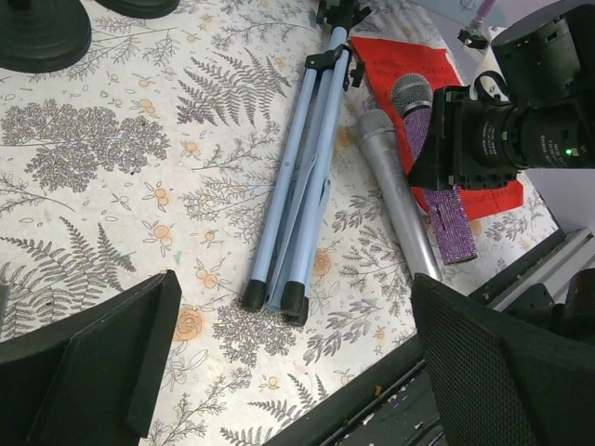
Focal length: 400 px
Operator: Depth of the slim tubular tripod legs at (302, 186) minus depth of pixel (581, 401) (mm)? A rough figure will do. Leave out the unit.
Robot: 336
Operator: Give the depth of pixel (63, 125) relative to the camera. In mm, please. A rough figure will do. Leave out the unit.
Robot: 344
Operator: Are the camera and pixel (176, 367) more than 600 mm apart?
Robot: no
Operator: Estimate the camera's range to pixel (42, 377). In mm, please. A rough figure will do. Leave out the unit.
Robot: 70
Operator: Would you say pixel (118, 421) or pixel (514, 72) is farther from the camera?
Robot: pixel (514, 72)
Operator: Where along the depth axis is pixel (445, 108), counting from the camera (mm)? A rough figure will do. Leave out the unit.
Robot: 383
